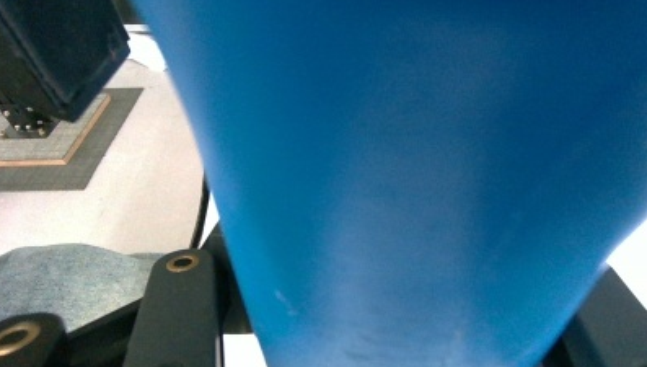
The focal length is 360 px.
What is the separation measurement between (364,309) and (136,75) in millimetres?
1801

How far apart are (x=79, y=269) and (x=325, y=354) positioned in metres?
0.324

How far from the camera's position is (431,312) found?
2.47 inches

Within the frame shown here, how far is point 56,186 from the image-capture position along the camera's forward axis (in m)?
1.105

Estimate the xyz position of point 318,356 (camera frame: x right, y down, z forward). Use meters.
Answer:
(-0.001, 0.037, 0.076)

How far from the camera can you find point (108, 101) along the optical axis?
1424 mm

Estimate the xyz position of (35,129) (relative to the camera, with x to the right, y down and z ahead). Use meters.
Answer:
(-1.044, -0.195, 1.276)

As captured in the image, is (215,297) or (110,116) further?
(110,116)

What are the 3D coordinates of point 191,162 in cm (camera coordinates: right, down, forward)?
(-44.4, -7.2, 119.3)

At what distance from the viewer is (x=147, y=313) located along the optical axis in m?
0.064

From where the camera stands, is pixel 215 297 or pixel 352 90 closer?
pixel 352 90

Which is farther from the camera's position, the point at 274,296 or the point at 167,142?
the point at 167,142

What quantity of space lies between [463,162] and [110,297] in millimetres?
344

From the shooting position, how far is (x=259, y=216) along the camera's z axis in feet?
0.185

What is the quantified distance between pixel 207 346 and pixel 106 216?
1.149 meters

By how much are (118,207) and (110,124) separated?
452mm

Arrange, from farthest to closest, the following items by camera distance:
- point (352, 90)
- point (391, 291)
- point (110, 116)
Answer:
point (110, 116)
point (391, 291)
point (352, 90)

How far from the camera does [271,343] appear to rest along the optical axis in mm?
80

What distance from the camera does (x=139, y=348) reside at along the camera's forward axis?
0.189 ft

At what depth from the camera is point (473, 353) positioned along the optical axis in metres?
0.070

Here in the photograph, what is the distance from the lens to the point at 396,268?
5.7cm

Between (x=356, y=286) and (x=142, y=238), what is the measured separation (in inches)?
41.33

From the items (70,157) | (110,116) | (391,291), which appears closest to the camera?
(391,291)
